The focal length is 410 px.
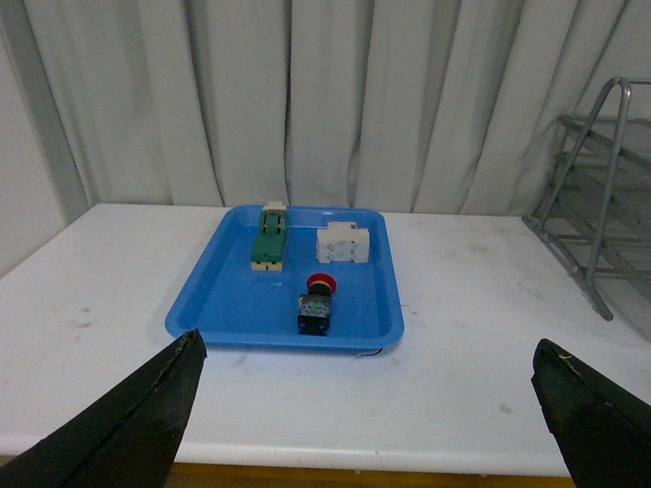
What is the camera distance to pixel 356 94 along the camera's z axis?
0.62 m

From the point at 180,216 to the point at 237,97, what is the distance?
0.777ft

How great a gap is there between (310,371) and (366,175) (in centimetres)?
37.6

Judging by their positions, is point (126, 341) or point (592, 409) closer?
point (592, 409)

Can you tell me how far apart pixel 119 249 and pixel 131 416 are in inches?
24.62

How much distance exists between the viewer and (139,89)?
2.073ft

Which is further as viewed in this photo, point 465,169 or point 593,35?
point 465,169

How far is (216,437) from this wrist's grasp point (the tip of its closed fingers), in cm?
31.4

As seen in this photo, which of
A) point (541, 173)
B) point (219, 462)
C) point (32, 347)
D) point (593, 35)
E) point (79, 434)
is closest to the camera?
point (79, 434)

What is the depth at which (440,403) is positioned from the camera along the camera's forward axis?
0.40m

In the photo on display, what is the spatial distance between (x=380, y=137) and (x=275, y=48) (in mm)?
207

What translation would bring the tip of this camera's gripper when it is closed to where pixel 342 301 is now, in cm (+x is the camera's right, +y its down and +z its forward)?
(1.3, 4.5, 42.3)

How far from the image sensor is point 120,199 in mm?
747

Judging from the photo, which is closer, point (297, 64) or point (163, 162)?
point (297, 64)

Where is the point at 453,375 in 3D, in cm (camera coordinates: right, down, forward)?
(13.4, 13.1, 42.4)

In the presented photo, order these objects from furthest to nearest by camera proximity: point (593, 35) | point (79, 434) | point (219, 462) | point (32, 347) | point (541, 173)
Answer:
1. point (541, 173)
2. point (593, 35)
3. point (32, 347)
4. point (219, 462)
5. point (79, 434)

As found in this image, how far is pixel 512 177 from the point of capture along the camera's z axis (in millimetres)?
682

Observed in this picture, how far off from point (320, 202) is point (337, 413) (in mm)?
426

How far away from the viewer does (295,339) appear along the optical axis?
42.1 cm

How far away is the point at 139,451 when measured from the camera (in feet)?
0.24

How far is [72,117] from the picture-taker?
65.9 centimetres

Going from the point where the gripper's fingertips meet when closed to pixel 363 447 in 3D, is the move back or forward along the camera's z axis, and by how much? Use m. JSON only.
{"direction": "forward", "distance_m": 0.251}

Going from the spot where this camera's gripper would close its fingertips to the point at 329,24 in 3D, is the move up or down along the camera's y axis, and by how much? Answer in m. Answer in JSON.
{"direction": "up", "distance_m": 0.336}

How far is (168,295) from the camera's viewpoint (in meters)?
0.53

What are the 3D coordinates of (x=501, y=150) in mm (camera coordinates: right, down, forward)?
(287, -162, 657)

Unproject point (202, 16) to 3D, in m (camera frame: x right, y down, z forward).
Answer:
(-0.173, -0.330, 0.569)

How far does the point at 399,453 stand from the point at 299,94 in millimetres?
505
